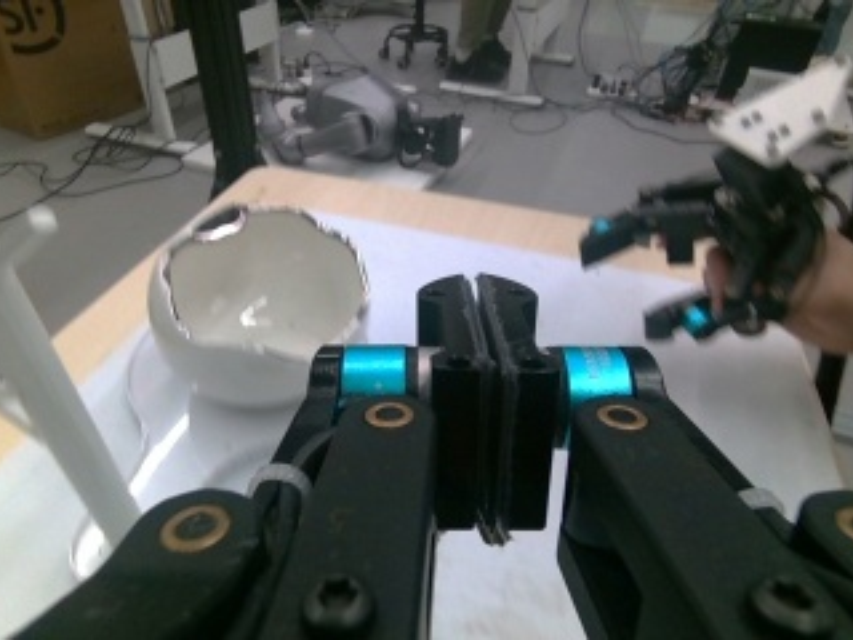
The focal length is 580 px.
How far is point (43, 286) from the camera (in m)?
1.527
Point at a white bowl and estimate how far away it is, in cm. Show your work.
Position in the image: (257, 297)
Edges: (184, 376), (322, 224)
Apparent size = √((322 - 184)² + (376 - 224)²) = 205 px
True size ≈ 13.5 cm
Distance = focal length · true size / apparent size = 580 · 13.5 / 205 = 38.2 cm
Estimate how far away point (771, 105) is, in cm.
29.6
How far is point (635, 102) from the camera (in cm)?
272.4
